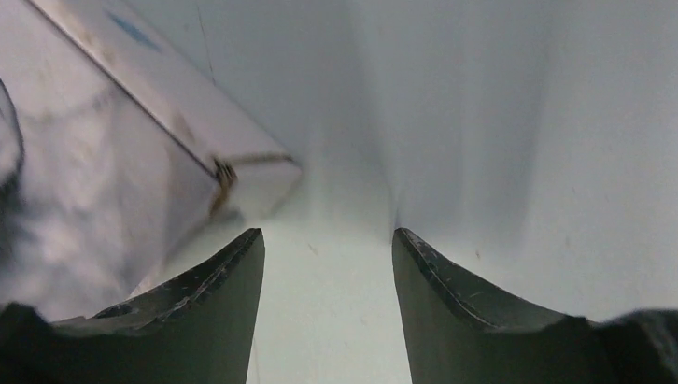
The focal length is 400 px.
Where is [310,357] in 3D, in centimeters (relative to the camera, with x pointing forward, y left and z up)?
(16.4, 1.2, -6.8)

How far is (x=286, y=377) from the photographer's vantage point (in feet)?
0.547

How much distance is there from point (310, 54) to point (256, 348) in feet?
0.396

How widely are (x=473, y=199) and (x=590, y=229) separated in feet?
0.136

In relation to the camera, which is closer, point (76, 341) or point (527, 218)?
point (76, 341)

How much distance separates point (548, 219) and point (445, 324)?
83 mm

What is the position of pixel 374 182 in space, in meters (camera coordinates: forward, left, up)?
(0.153, -0.013, 0.004)

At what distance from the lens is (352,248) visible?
0.513 feet

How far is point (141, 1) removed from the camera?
15.8 centimetres

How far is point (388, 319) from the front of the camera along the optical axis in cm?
15.7

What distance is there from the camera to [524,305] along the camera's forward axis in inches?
3.22

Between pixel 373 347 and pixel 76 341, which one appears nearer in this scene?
pixel 76 341

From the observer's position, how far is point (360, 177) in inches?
6.03

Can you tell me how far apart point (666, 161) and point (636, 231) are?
2.5 cm

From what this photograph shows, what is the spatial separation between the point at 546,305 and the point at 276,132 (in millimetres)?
119

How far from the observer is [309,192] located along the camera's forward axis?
0.514 feet

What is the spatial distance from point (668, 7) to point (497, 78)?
5.6 cm

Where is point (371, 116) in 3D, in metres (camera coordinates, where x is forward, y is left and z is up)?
(0.150, -0.012, 0.028)

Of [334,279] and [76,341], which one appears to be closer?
[76,341]

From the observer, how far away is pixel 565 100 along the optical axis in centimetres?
13.9

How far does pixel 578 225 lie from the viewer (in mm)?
143
